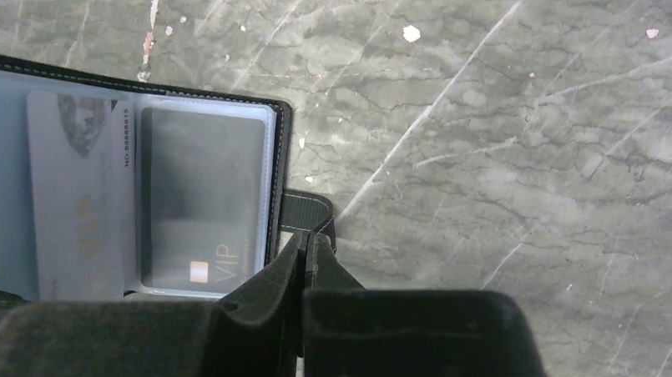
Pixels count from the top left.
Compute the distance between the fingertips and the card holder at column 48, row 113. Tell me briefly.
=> I estimate 10.5 centimeters.
